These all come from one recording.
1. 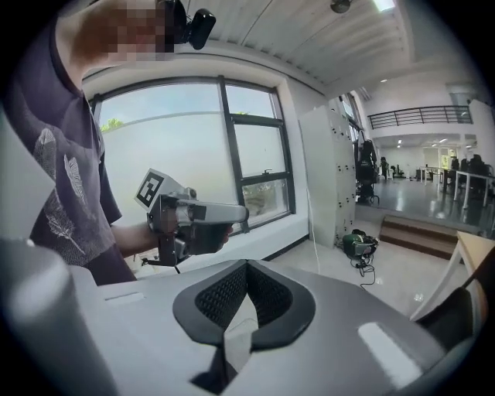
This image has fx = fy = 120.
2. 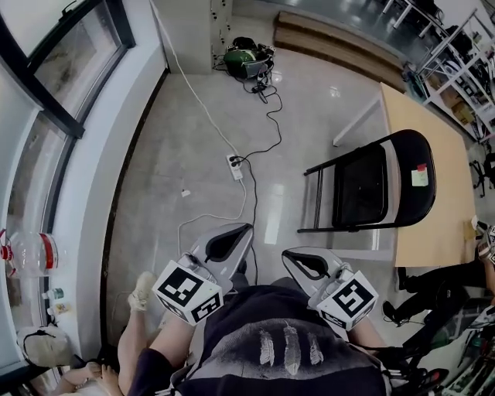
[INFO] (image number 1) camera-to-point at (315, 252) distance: 1.37 m
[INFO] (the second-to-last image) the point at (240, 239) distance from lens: 1.40 m
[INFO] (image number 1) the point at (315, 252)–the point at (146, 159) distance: 2.35 m
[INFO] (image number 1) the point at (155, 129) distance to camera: 1.00 m
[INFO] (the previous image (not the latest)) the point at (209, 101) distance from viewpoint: 1.19 m
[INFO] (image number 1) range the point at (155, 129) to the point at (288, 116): 1.81 m
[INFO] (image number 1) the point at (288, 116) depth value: 1.49 m
